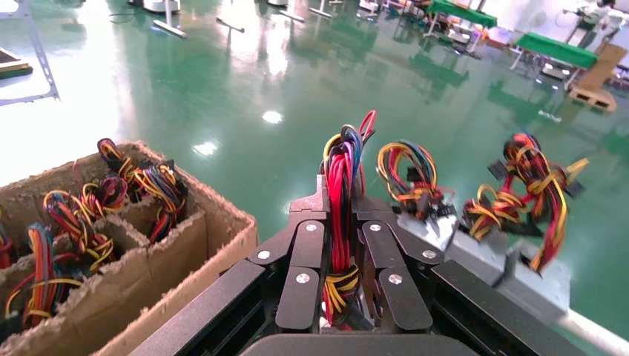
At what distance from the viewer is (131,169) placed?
1.580 feet

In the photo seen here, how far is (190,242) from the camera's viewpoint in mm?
435

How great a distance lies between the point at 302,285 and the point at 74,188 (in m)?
0.497

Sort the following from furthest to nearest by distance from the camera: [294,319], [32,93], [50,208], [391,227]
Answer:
[32,93] → [50,208] → [391,227] → [294,319]

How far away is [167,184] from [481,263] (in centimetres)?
44.2

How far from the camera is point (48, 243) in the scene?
0.349m

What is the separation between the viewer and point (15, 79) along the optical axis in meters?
1.626

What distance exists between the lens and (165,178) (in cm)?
44.5

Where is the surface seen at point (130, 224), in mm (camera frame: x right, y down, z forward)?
(-250, 58, 433)

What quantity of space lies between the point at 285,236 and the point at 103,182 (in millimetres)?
423

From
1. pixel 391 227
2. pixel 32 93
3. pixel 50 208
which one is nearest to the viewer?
pixel 391 227

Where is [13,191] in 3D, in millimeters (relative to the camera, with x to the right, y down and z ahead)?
(-373, 13, 395)

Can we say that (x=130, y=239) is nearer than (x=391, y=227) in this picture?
No

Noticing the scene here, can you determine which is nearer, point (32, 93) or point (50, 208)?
point (50, 208)

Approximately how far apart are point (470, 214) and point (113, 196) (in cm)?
49.7

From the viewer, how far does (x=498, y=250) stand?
453 mm

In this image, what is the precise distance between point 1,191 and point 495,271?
0.628m

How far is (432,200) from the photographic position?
49.1cm

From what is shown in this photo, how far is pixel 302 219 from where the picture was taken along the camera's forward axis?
120 millimetres

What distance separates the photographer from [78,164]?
0.450 meters

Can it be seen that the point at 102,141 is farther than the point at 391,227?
Yes

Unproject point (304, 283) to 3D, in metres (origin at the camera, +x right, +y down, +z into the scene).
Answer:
(-0.003, 0.028, 0.087)
